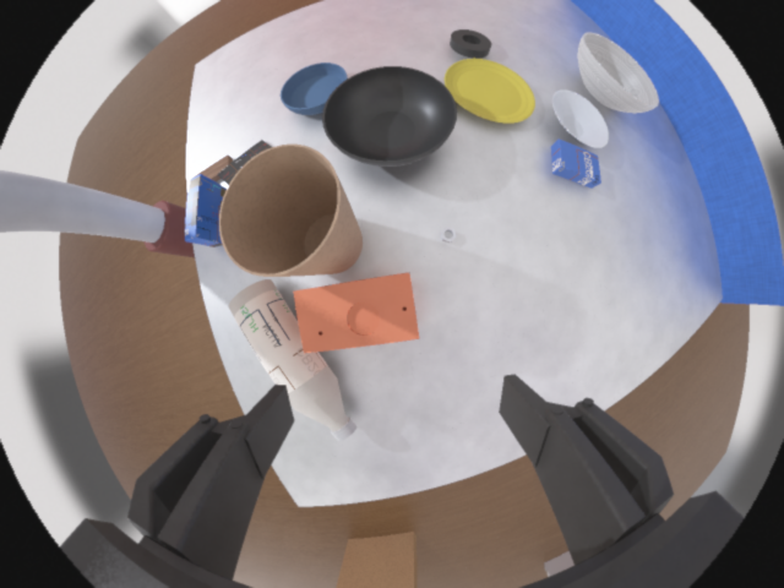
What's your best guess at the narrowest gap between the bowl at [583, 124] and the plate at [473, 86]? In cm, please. 2.7 centimetres
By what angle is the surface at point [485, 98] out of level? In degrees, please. 0 deg
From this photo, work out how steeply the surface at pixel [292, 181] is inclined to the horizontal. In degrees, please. 86 deg
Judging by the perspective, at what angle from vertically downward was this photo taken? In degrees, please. 3 deg
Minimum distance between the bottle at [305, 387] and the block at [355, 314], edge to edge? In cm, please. 1.0 centimetres
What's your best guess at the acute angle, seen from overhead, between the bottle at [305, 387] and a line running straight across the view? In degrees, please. 55 deg
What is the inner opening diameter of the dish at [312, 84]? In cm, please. 9.6 centimetres
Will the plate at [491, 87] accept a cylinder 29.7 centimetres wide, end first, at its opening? no
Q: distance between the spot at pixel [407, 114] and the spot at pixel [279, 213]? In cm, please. 21.7 centimetres
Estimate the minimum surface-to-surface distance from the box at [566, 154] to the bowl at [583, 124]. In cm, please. 0.8 centimetres
